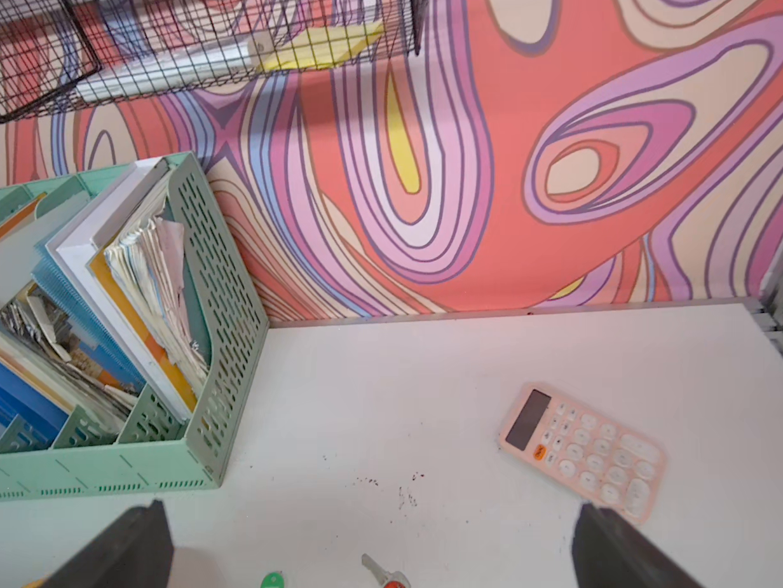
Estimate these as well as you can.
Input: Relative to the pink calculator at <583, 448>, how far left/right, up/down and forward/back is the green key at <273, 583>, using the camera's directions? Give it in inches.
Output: left by 12.2 in; down by 4.4 in; back by 1.0 in
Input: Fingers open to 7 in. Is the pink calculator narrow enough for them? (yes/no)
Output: yes
